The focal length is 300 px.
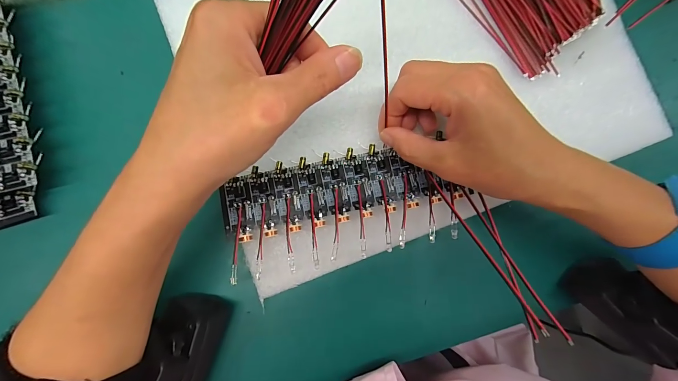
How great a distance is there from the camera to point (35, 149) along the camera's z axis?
0.190 m

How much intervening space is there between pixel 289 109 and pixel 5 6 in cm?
22.3

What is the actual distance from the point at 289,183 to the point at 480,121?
0.387 ft

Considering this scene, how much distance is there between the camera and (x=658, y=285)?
173mm

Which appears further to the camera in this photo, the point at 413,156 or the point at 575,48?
the point at 575,48

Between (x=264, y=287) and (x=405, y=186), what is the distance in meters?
0.114

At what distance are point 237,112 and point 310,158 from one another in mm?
88

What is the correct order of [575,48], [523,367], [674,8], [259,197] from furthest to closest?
[523,367], [674,8], [575,48], [259,197]

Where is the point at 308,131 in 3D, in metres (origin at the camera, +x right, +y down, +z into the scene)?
(-0.021, -0.041, 0.207)

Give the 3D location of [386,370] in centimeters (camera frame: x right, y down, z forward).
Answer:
(2.9, 10.9, 18.4)

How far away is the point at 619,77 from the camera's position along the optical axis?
224 millimetres

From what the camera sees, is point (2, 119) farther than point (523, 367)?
No

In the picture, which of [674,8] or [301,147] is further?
[674,8]

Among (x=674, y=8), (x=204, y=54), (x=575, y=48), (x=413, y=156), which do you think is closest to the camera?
(x=204, y=54)

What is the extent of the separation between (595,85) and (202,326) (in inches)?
12.15

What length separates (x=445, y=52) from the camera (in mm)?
216

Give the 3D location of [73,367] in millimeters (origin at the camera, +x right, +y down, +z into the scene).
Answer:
(-109, 73, 125)

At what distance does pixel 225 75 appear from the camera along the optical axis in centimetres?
11.7

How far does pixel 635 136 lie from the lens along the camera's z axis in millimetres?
220

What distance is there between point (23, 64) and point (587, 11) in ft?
1.241

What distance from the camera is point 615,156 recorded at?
217mm

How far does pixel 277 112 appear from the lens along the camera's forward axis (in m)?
0.122

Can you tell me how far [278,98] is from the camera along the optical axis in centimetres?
12.2
